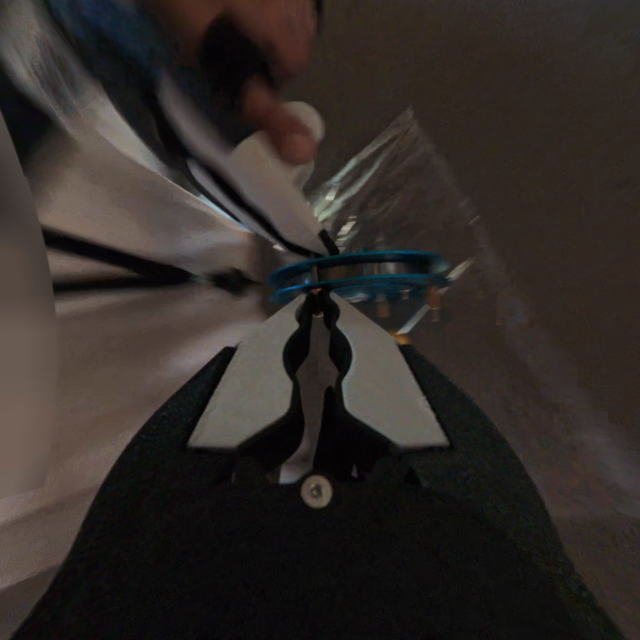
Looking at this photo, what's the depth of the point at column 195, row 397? 3.0 in.
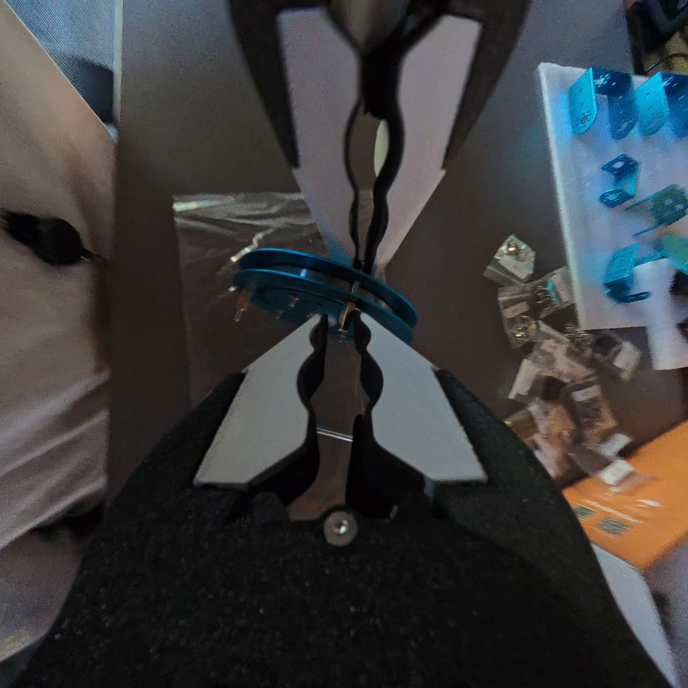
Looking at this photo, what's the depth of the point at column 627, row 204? 13.2 in.
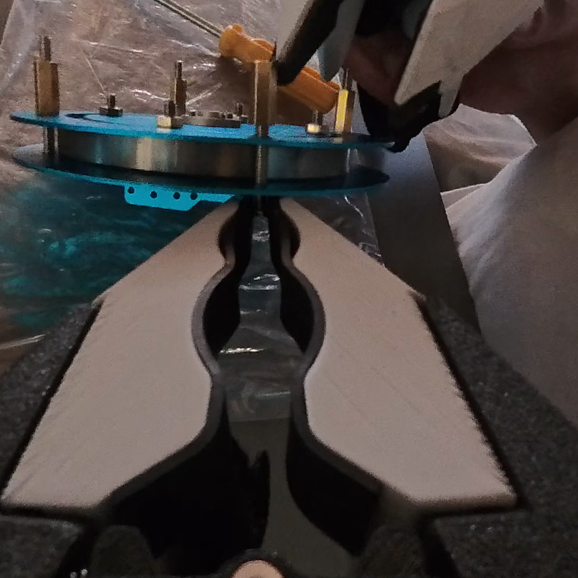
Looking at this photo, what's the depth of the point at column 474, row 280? 10.6 in.
